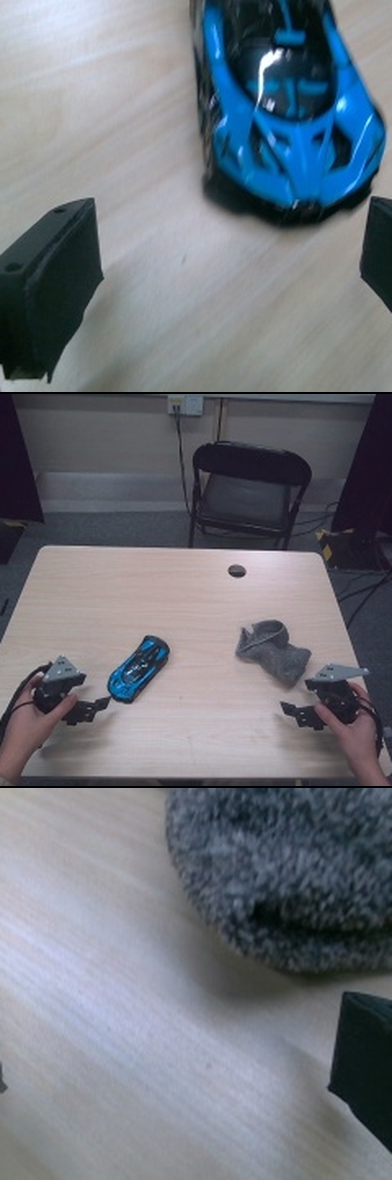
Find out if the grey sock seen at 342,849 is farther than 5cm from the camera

yep

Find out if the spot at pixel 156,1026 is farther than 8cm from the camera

yep

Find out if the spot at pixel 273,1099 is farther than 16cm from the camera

nope

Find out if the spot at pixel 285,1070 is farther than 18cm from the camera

nope

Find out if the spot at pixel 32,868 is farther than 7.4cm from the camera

yep

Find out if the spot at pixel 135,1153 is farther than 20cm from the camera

nope

